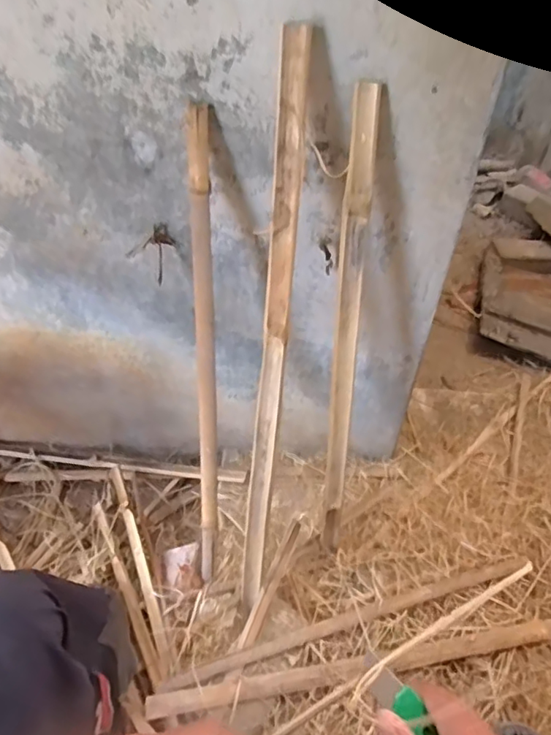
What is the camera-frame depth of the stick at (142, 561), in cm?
99.0
